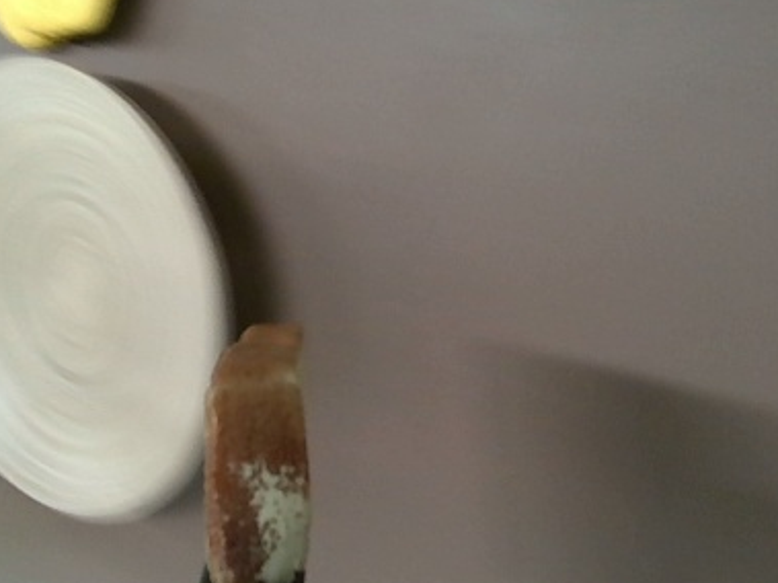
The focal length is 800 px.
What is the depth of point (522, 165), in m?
0.37
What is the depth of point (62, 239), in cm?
54.0
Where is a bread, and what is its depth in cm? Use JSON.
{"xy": [257, 495], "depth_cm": 14.0}
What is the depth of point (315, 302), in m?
0.45
